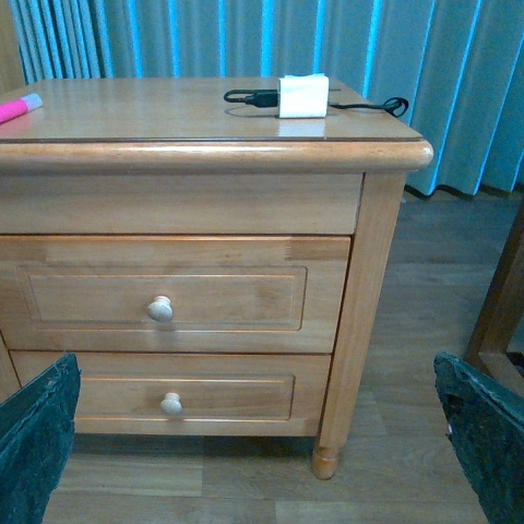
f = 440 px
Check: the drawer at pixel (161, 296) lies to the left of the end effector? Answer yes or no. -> yes
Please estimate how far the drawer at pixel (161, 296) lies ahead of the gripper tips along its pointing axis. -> about 29.6 cm
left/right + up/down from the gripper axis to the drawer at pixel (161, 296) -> left 6.4 cm; down 18.0 cm
